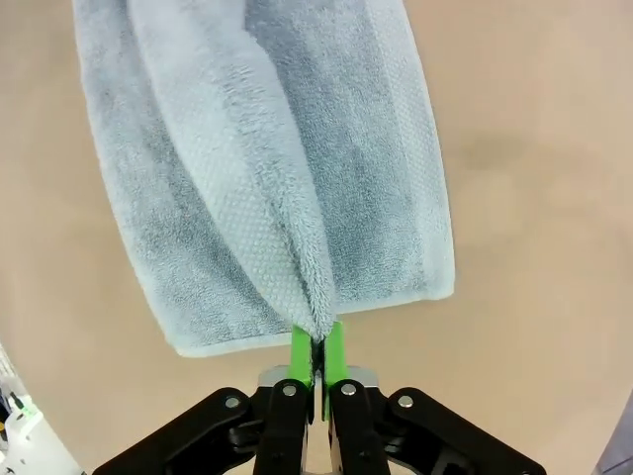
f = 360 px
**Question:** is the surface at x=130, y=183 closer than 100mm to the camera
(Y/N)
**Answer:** N

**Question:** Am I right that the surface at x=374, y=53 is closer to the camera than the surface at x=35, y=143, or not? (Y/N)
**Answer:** Y

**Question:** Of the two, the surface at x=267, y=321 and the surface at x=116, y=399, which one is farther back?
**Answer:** surface at x=116, y=399

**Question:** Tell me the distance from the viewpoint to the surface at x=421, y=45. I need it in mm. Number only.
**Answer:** 153

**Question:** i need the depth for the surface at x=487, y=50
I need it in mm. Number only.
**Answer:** 150

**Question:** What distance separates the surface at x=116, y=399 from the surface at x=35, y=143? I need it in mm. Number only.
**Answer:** 209

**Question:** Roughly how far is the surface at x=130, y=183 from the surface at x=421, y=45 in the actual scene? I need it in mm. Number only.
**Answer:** 163

